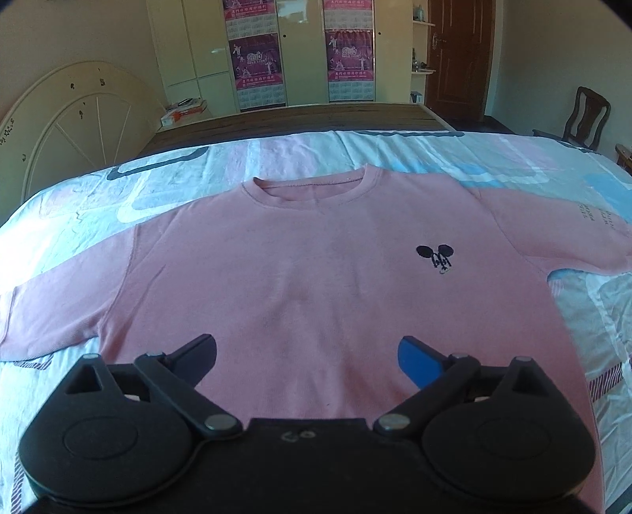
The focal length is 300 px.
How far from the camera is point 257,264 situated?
0.319 metres

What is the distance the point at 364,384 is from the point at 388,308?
7.9cm

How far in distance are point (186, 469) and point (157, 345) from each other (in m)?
0.249

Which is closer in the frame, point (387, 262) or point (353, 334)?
point (353, 334)

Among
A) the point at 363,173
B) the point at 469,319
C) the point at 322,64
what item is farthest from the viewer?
the point at 322,64

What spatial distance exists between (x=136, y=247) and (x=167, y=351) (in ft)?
0.602

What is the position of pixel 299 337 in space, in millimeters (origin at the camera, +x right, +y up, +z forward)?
(-9, -60, 254)

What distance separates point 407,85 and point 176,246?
260.6cm

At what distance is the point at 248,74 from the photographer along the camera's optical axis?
1.968 m

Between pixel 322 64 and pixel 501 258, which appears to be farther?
pixel 322 64

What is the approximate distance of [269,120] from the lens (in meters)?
1.715

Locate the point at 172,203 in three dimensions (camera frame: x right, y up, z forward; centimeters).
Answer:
(-21.6, 10.3, 42.4)

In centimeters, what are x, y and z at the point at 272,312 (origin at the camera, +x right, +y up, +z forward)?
(-3.5, -4.1, 27.5)

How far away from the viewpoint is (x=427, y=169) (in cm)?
43.0

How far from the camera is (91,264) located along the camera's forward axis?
0.343 m

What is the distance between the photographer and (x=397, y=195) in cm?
38.6

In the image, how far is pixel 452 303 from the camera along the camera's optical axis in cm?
26.2

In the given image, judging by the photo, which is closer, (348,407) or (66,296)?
(348,407)

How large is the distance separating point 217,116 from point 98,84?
1.236 m

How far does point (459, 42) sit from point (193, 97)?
273.5cm

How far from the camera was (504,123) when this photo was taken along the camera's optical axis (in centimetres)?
251.1

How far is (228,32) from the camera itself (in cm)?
167.8

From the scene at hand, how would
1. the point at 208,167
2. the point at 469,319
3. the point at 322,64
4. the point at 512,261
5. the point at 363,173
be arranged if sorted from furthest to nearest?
the point at 322,64 → the point at 208,167 → the point at 363,173 → the point at 512,261 → the point at 469,319
